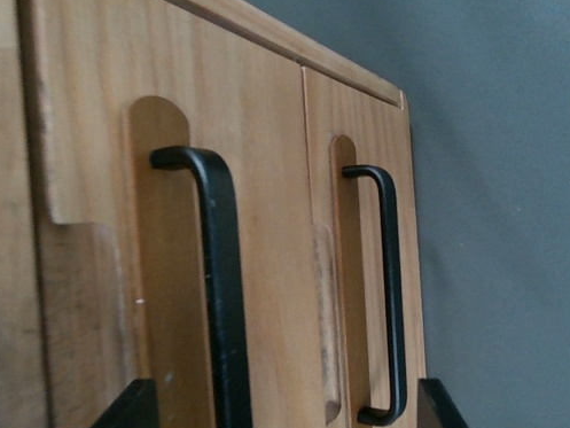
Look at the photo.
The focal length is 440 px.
Estimate how far from the lens point <482, 310> is. Roughly is fine.

In this image, the depth of point <482, 310> is roughly 354 mm.

Estimate how far from the lens point <153, 312> is. Roughly is fine.

In this image, the depth of point <153, 312> is roughly 154 mm.

Estimate how far from the lens point <516, 183> is. Roughly is fine.

In this image, the depth of point <516, 183> is roughly 337 mm.

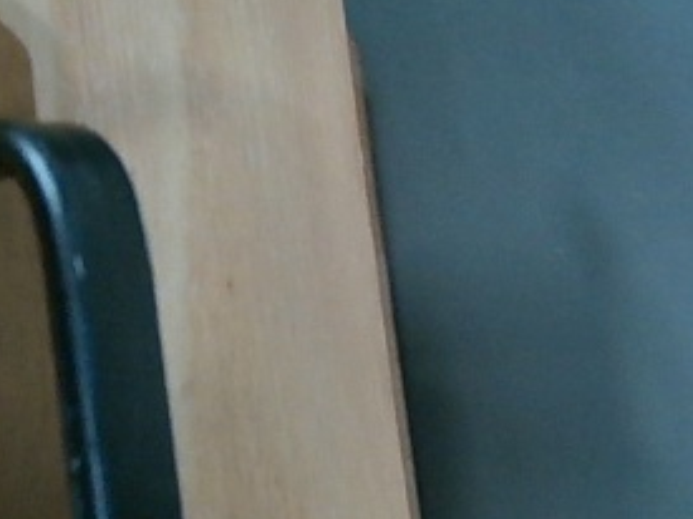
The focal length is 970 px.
Estimate how far from the lens point <21, 356> is. Roughly is fine.

In this image, the depth of point <21, 356> is roughly 162 mm.

Estimate how far from the lens point <323, 74> is. Roughly is fine.

In this image, the depth of point <323, 74> is roughly 233 mm.

Estimate how far from the lens point <26, 233> is. Roughly is fine.

In this image, the depth of point <26, 233> is roughly 165 mm.

